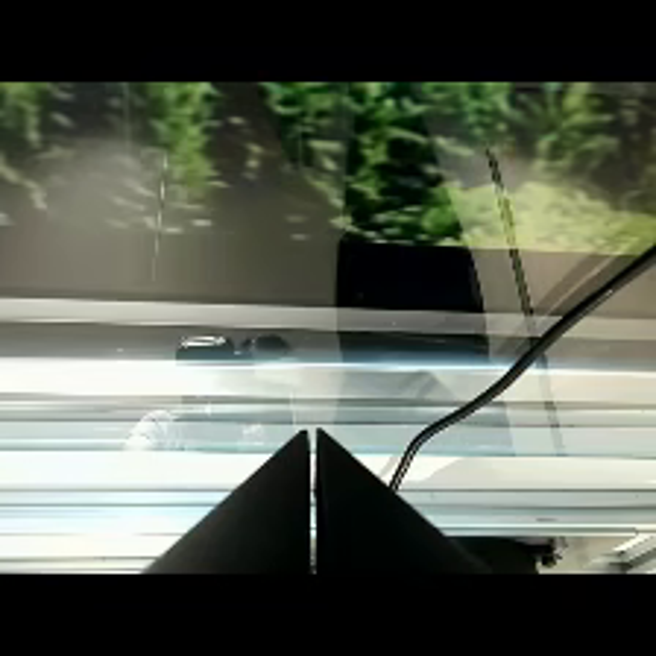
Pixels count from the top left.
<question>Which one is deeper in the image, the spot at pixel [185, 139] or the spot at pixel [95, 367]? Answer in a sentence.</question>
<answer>Seen from the camera, of the spot at pixel [95, 367] and the spot at pixel [185, 139] the further one is the spot at pixel [95, 367].</answer>
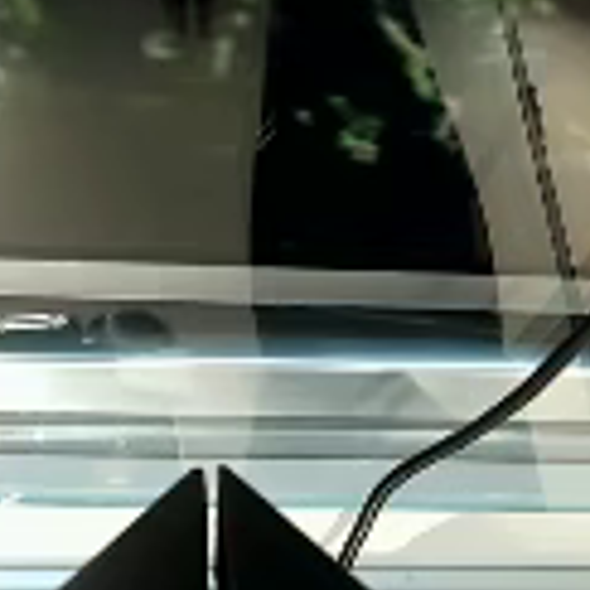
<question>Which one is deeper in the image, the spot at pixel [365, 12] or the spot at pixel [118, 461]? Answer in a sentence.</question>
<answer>Seen from the camera, of the spot at pixel [118, 461] and the spot at pixel [365, 12] the further one is the spot at pixel [118, 461].</answer>
